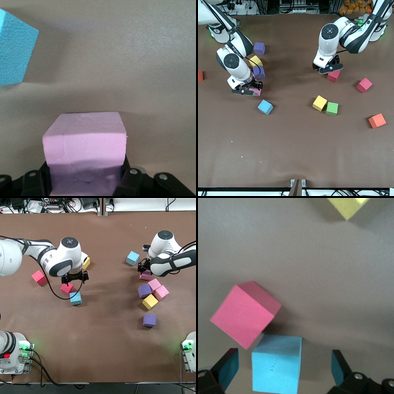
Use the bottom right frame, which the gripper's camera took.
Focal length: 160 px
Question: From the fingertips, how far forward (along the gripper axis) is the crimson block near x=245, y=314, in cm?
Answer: around 3.0 cm

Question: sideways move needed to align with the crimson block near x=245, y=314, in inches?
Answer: 2.0 in to the left

